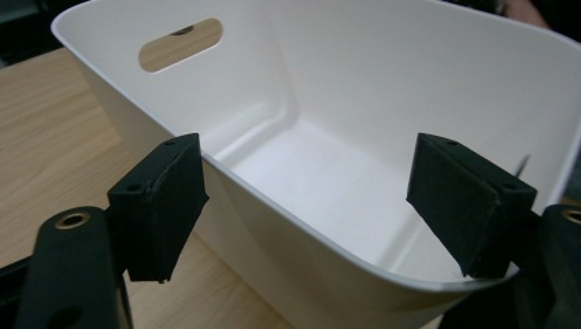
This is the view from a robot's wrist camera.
1. Which is the far one, the spot at column 245, row 50 or the bin wall at pixel column 274, row 232?
spot at column 245, row 50
2. how far is it the spot at column 185, row 158 to the bin wall at pixel column 274, row 232
In cm, please. Digits only.
4.0
3. Range to the spot at column 433, row 163? In cm, please. Digits only.
9.2
4. Please determine how far apart the spot at column 22, row 69 and the spot at column 439, row 154 are. In cm, please. Digits only.
54.5
5. What's the range from the camera to the spot at column 367, row 115? In cm, please. Digits only.
29.1
6. Give me the range from the camera to the spot at column 22, row 69. In cm, please. Digits only.
41.3
7. How much farther from the viewer is the spot at column 163, row 21 than the spot at column 185, row 158? In cm, please. Digits only.
15.6
